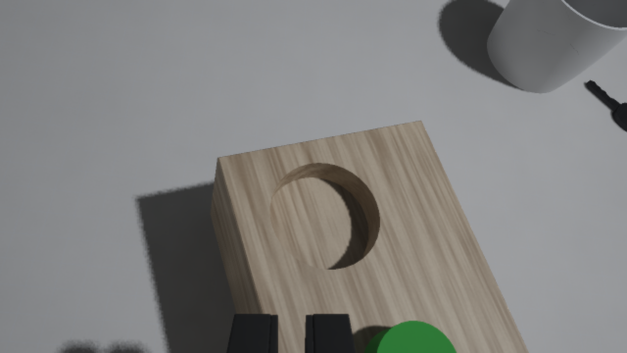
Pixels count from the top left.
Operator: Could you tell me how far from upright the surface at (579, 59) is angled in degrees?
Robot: 2
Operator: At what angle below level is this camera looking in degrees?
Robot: 61
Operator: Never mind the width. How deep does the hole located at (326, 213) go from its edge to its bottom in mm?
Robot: 13
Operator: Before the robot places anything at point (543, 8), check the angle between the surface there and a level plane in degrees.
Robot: 89
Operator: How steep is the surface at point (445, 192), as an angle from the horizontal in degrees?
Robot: 0
